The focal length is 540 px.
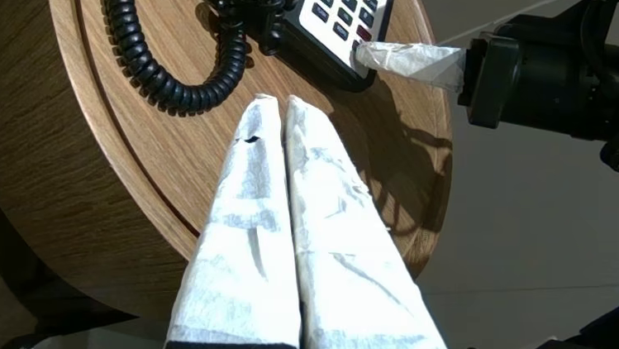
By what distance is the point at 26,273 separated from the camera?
875mm

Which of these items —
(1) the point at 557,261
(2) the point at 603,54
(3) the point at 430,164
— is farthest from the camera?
(1) the point at 557,261

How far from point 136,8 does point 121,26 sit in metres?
0.029

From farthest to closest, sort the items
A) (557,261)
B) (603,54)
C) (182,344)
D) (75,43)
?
(557,261) → (603,54) → (75,43) → (182,344)

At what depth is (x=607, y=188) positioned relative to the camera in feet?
3.276

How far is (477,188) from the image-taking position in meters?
1.154

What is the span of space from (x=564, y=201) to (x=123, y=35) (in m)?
0.964

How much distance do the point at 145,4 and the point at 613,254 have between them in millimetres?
951

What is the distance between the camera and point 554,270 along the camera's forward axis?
3.456 ft

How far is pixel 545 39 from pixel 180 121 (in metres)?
0.227

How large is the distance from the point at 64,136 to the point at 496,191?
996 mm

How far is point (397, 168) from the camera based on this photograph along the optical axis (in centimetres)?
47.8

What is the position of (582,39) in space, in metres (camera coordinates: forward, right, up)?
(0.337, 0.161, 0.081)

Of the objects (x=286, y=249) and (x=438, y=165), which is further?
(x=438, y=165)

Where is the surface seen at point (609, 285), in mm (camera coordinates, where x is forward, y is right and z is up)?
(1003, 508, -188)

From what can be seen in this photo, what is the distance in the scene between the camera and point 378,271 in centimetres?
8.5

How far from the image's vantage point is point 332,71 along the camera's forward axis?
38.4 centimetres

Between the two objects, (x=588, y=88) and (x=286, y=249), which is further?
(x=588, y=88)

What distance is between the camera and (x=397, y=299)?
0.266 feet

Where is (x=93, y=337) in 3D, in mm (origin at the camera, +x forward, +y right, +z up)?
(633, -260, -200)

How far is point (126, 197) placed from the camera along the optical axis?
0.863 feet

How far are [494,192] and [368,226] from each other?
109.4 centimetres

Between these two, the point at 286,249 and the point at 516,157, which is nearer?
the point at 286,249
